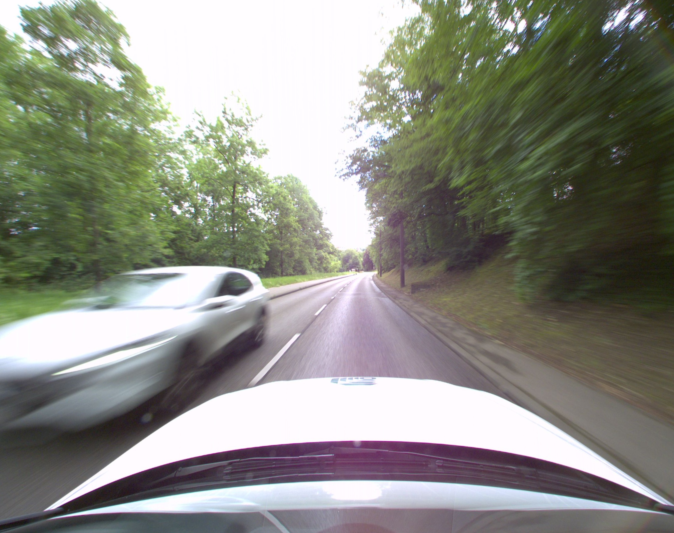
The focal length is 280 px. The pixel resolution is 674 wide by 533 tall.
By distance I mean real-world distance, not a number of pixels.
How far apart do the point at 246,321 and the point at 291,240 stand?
40562 mm

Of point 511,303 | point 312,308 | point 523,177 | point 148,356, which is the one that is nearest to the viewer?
point 148,356

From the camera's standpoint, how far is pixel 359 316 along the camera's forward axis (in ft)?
31.3

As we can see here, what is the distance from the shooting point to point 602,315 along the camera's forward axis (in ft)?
15.7

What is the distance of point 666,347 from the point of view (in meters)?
3.40

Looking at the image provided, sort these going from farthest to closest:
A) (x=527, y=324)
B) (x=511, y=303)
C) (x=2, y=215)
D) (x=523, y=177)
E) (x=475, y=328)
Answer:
(x=2, y=215) > (x=511, y=303) > (x=475, y=328) > (x=527, y=324) > (x=523, y=177)

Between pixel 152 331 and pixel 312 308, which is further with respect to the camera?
pixel 312 308

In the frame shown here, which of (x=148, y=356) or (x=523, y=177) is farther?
(x=523, y=177)

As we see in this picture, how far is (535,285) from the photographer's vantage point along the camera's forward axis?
6.79 meters

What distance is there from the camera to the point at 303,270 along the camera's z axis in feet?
231

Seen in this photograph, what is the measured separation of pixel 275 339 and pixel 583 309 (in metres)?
6.40

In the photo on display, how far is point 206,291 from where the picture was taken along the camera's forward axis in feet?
19.9

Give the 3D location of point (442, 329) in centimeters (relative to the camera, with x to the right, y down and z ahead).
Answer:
(257, 152, 668)

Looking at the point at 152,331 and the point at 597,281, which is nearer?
the point at 152,331

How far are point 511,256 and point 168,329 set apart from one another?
643 cm

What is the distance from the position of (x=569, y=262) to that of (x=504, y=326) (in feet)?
6.50

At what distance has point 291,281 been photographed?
33127 mm

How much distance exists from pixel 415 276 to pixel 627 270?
17440mm

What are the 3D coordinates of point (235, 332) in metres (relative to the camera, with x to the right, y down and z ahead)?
(-1.64, 1.06, 4.58)

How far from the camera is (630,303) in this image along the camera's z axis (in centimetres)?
454

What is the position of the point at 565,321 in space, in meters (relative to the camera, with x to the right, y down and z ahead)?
(4.37, 1.03, 5.13)

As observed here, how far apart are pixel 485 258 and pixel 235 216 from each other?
25.0 meters

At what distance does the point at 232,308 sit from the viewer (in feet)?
15.1
